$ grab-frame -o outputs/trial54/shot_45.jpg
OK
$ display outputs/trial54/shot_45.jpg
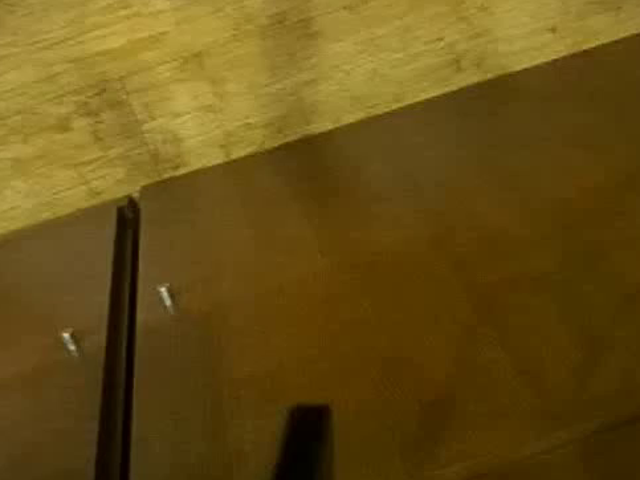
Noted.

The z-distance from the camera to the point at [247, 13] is 116.1 cm.
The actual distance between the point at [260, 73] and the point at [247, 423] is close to 63.6 cm.
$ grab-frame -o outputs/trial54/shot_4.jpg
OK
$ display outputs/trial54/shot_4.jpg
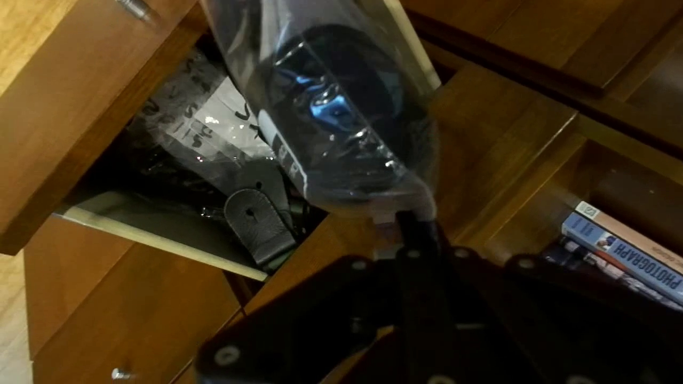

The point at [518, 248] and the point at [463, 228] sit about 10.1 cm from each other.
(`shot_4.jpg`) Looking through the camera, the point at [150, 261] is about 53.2 cm away.
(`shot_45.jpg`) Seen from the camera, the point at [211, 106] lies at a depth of 119.6 cm.
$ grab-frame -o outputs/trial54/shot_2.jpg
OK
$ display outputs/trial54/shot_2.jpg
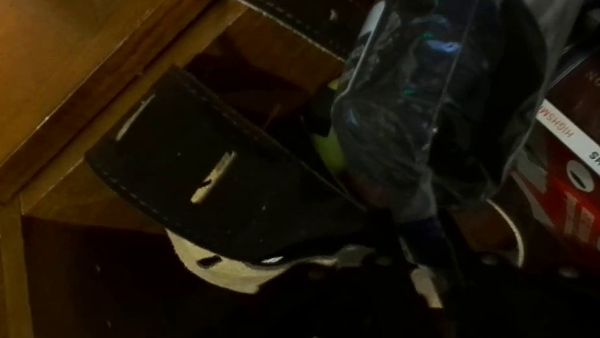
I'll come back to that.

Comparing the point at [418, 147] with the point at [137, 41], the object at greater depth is the point at [137, 41].
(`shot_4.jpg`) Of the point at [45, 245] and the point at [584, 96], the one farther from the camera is the point at [45, 245].
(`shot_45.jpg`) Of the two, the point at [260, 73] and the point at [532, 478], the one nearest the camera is the point at [532, 478].
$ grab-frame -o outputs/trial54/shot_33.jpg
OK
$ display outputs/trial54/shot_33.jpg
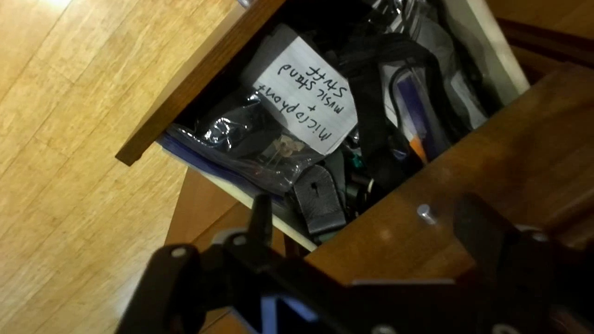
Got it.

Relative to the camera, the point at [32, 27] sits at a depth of 107.0 cm.
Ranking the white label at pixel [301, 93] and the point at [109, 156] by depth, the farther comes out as the point at [109, 156].
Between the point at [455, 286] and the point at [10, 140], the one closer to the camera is the point at [455, 286].
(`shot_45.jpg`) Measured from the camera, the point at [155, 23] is 115.1 cm away.
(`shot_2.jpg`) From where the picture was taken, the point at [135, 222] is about 26.6 cm away.
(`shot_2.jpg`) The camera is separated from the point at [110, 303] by 23.8 cm.
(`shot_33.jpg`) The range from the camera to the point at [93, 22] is 108.5 cm.
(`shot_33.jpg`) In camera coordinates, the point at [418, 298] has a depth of 9.1 cm.
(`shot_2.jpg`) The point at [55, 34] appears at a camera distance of 22.9 cm.
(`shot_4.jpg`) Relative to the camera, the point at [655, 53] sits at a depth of 31.7 cm.
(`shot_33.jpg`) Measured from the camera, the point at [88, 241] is 153.8 cm away.
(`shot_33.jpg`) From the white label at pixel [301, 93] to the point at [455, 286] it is 26.9 cm.
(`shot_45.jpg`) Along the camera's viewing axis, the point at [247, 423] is 63.8 cm out.
